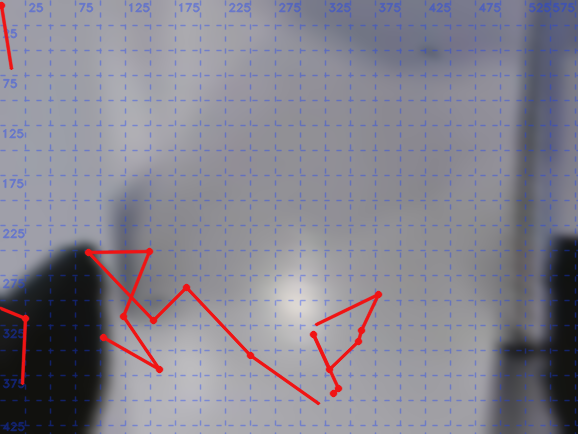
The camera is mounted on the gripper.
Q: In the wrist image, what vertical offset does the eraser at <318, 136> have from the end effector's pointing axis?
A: up: 2.3 cm
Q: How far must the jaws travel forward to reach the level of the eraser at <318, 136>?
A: 0.6 cm
